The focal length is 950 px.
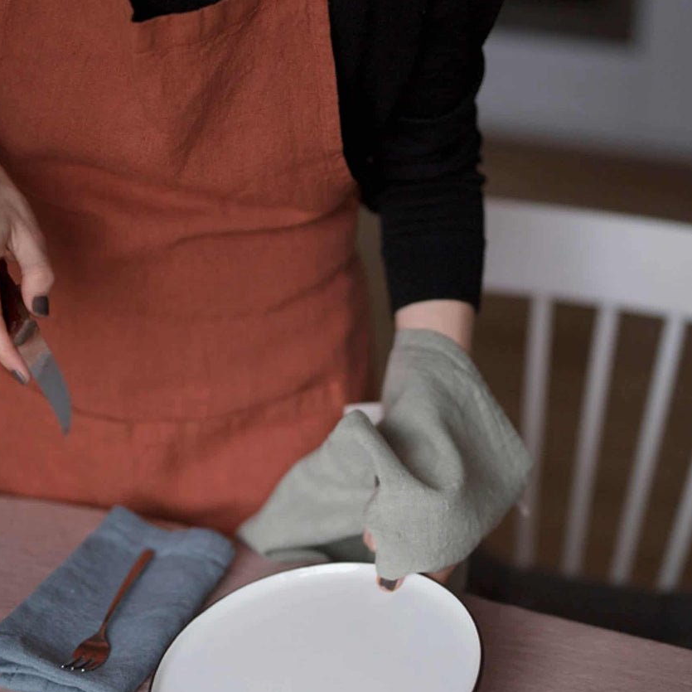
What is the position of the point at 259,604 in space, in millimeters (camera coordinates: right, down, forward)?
(-60, 179, 658)

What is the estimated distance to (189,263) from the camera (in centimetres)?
77

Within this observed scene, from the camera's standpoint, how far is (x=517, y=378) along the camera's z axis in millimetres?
2313

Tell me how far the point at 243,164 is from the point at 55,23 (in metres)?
0.17

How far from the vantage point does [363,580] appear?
0.67 metres

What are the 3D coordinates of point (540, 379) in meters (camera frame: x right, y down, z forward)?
(0.24, 0.04, 1.14)

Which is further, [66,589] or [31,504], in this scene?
[31,504]

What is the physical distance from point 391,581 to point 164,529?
0.22 m

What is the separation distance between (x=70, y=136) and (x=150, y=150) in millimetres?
63

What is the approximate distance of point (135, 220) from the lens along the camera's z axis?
2.47 feet

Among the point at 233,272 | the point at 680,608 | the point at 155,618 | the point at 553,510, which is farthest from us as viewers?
the point at 553,510

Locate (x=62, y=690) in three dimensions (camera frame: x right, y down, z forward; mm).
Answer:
(-179, 217, 598)

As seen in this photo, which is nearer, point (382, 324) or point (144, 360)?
point (144, 360)

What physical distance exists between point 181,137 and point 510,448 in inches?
13.5

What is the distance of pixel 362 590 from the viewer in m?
0.66

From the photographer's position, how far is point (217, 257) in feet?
2.56

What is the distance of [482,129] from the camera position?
3.68 metres

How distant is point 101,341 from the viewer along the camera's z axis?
2.61ft

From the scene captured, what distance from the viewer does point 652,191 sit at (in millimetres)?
3169

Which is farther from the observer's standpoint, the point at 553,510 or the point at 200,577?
the point at 553,510

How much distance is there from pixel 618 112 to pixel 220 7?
3021 millimetres

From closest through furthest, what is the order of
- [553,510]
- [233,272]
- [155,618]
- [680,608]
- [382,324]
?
[155,618], [233,272], [680,608], [553,510], [382,324]

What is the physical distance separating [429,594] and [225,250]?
32cm
